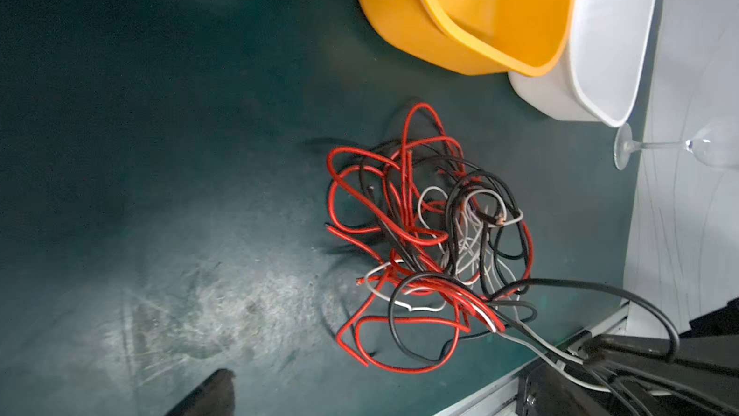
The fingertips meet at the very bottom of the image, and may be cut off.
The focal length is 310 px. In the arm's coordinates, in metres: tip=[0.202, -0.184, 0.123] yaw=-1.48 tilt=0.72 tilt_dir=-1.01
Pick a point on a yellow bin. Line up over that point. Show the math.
Yellow bin: at (471, 4)
Going straight down, the gripper lands at: (265, 279)
Gap right in the image ≈ 0.172 m
Gap up in the image ≈ 0.179 m
Image right, in the arm's axes = (cos(yaw), sin(yaw)) = (cos(-1.48), sin(-1.48)) = (0.091, -0.996)
Image up, in the arm's axes = (-sin(yaw), cos(yaw)) = (0.996, 0.091)
Move = gap right × image right + gap up × image up = 0.172 × (0.091, -0.996) + 0.179 × (0.996, 0.091) = (0.194, -0.155) m
Goal = tip + move = (0.202, -0.184) + (0.194, -0.155) = (0.396, -0.339) m
Distance to move = √(0.194² + (-0.155)²) = 0.248 m
Lined up before moving (within 0.02 m)? 0.248 ≥ 0.02, so no
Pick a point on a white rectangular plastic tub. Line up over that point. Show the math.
White rectangular plastic tub: at (608, 92)
Going straight down, the gripper lands at: (265, 279)
Gap right in the image ≈ 0.363 m
Gap up in the image ≈ 0.131 m
Image right, in the arm's axes = (cos(yaw), sin(yaw)) = (cos(-1.48), sin(-1.48)) = (0.091, -0.996)
Image up, in the arm's axes = (-sin(yaw), cos(yaw)) = (0.996, 0.091)
Move = gap right × image right + gap up × image up = 0.363 × (0.091, -0.996) + 0.131 × (0.996, 0.091) = (0.164, -0.350) m
Goal = tip + move = (0.202, -0.184) + (0.164, -0.350) = (0.366, -0.534) m
Distance to move = √(0.164² + (-0.350)²) = 0.387 m
Lined up before moving (within 0.02 m)? 0.387 ≥ 0.02, so no
